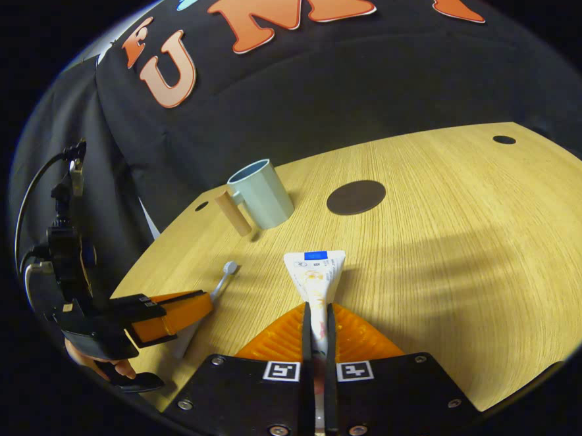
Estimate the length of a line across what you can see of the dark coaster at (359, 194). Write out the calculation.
Actual size ~ 8.2 cm
Edges: (326, 205), (385, 190)
Size in the image = sqrt((385 - 326)**2 + (205 - 190)**2) = 61 px
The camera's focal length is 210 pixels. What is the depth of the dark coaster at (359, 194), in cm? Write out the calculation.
Depth = focal length * actual size / size in the image = 210 * 8.2 / 61 = 28.2 cm
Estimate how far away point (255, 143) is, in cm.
50.8
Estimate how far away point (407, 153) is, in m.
0.331
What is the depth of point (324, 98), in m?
0.383
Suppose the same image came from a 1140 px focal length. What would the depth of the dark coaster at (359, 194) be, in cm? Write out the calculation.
Depth = focal length * actual size / size in the image = 1140 * 8.2 / 61 = 153.2 cm
